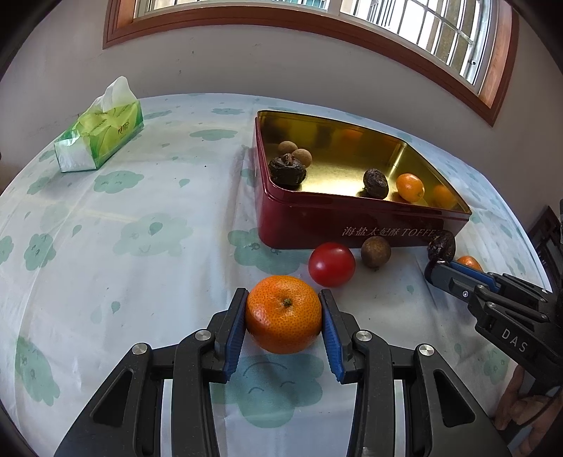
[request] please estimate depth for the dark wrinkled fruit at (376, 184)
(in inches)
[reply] about 8.6 in
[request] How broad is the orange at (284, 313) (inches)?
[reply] about 1.4 in
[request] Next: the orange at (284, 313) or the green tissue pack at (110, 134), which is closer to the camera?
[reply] the orange
